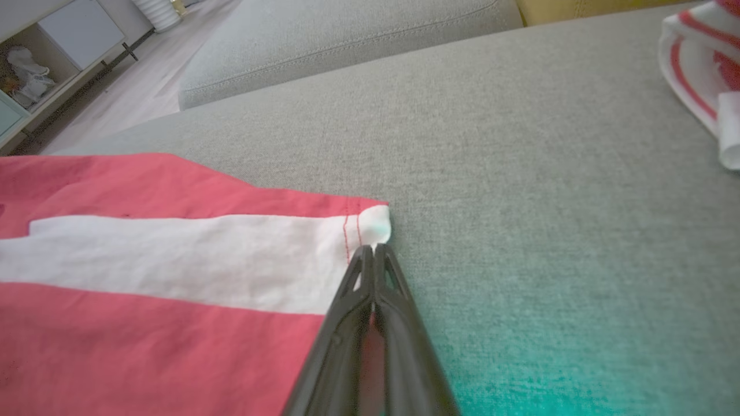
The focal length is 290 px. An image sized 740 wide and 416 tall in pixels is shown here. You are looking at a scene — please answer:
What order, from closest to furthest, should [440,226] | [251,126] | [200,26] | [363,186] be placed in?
[440,226], [363,186], [251,126], [200,26]

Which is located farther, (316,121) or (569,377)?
(316,121)

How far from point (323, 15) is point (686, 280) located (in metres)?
0.48

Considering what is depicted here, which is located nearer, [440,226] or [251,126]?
[440,226]

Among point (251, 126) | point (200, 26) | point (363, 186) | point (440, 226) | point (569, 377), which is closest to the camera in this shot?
point (569, 377)

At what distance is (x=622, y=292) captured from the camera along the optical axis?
8.4 cm

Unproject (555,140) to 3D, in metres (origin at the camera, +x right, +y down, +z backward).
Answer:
(0.081, -0.040, -0.123)

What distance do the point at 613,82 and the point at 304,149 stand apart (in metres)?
0.17

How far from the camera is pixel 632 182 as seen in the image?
10.3 cm

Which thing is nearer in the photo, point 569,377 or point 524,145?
point 569,377

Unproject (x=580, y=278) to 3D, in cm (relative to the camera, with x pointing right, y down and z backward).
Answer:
(6.6, 1.5, -8.9)

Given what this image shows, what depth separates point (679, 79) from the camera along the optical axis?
0.12 metres

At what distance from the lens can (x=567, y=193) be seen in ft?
0.35

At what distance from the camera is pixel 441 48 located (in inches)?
8.60

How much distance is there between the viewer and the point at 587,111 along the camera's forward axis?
12.9 centimetres

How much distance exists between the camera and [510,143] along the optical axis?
0.13 m

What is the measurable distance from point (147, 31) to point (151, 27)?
0.08 meters

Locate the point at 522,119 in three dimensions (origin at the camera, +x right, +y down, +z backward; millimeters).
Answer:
(73, -54, -136)

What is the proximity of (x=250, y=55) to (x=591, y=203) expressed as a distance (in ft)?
1.57

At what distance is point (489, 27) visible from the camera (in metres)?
0.35

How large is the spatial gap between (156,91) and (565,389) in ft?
6.94

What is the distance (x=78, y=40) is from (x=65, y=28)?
0.09 m

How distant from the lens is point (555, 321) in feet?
0.28
